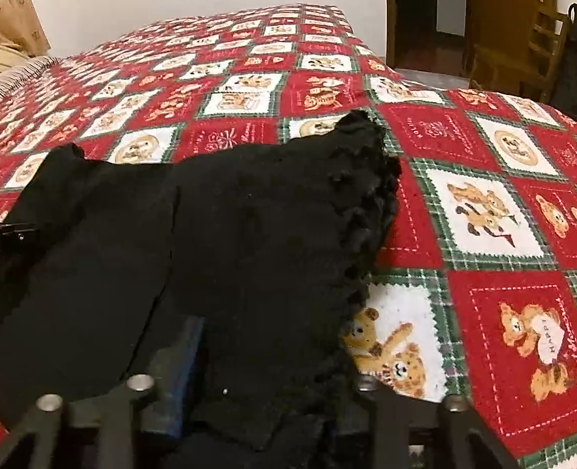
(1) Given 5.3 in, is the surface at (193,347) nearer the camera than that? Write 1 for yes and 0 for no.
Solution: 1
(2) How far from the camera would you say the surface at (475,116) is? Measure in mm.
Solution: Around 265 mm.
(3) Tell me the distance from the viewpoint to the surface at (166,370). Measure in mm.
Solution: Around 78 mm.
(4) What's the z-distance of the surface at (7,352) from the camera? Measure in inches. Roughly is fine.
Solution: Around 5 in.
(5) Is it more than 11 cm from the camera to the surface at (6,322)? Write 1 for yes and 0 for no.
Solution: 1
